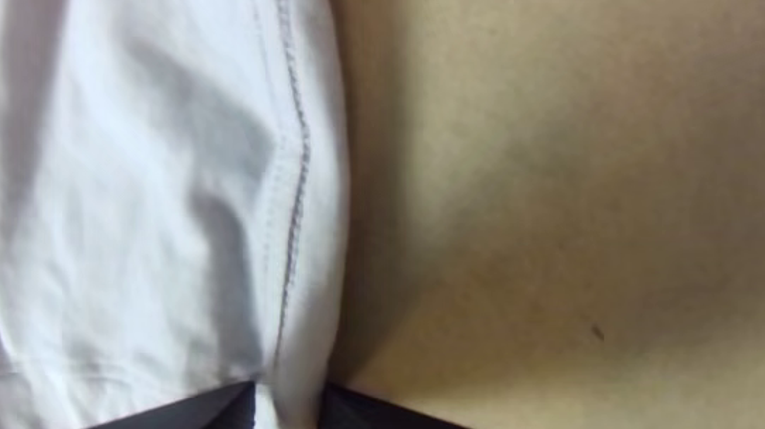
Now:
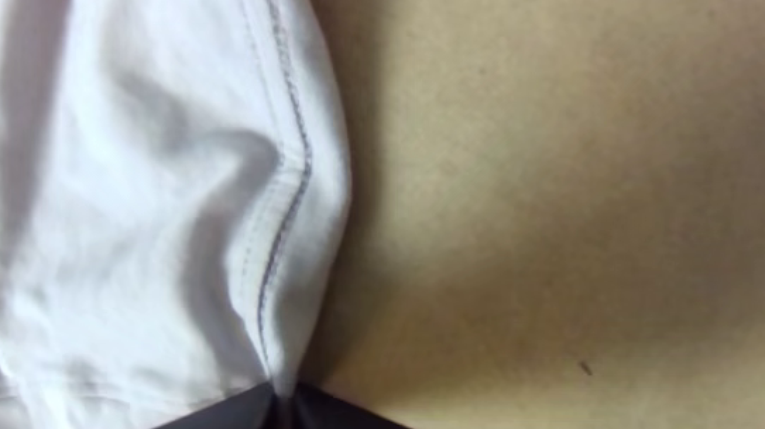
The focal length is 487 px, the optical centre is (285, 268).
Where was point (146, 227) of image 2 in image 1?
[152, 191]
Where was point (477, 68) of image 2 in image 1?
[487, 28]
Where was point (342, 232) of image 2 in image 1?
[352, 192]
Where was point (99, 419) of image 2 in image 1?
[103, 399]
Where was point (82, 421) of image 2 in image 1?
[84, 401]
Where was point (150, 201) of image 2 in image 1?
[155, 168]
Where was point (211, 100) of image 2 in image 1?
[217, 62]
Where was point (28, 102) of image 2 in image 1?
[31, 70]
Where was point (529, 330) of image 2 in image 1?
[542, 293]
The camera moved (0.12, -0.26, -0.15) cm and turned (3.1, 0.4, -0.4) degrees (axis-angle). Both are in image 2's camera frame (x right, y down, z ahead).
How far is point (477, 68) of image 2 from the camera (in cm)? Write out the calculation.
In image 1: (487, 28)
Lens distortion: too large to triangulate
Depth ≈ 8.5 cm
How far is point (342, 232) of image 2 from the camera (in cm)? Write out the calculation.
In image 1: (352, 192)
Lens distortion: small
Without the rotation = (352, 192) rotated by (-3.1, -0.4, 0.4) degrees = (349, 219)
Shift in y = 219 − 232 = -13 px
Pixels from centre = 219 − 268 = -49 px
Depth = (focal length × move down − pixels from centre × move ahead) / shift = (487 × (-0.26) − (-49) × (-0.15)) / (-13) = (-126.62 − 7.35) / (-13) = -133.97 / (-13) = 10.3 cm
